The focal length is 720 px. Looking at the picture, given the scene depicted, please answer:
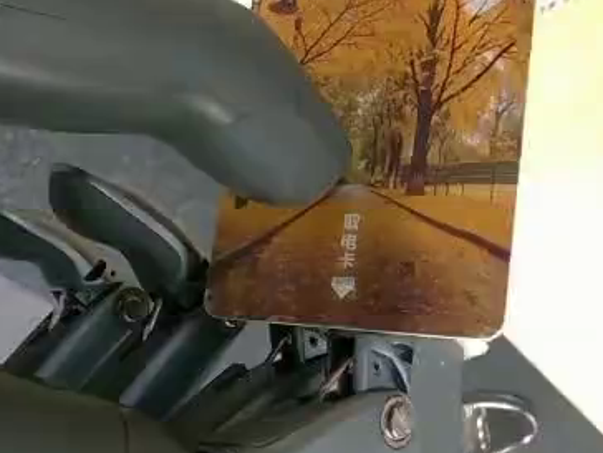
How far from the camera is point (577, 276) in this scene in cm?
32.5

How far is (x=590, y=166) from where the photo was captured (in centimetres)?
26.9

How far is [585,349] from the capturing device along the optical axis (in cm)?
38.0

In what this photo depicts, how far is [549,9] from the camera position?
0.713ft

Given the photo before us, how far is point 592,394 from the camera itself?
1.396 feet
